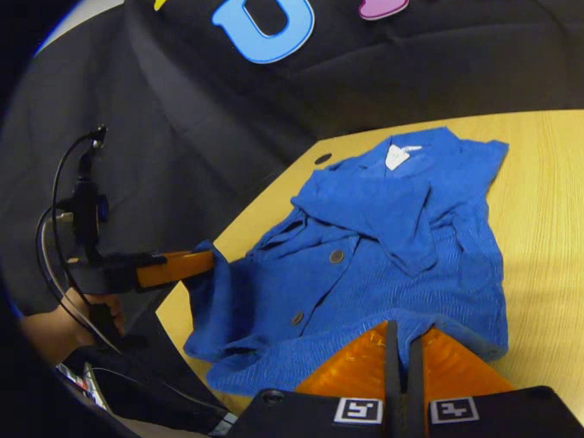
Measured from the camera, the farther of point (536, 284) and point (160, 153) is point (160, 153).
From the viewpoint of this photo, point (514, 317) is 17 cm away.
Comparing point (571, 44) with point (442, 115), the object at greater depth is point (442, 115).
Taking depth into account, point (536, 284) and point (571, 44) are 49 cm apart.
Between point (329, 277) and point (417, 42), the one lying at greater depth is point (417, 42).
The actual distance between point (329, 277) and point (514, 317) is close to 23 cm.
